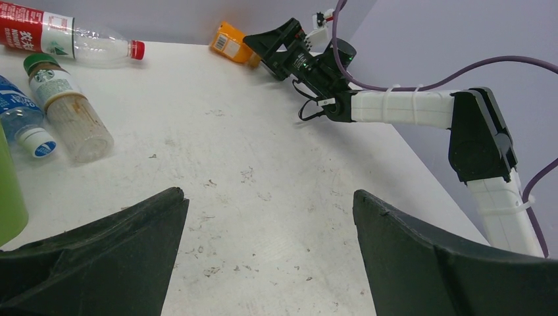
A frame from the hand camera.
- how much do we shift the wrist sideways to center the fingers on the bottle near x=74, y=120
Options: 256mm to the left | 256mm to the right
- 256mm to the left
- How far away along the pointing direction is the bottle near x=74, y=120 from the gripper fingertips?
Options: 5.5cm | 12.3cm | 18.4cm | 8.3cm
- 18.4cm
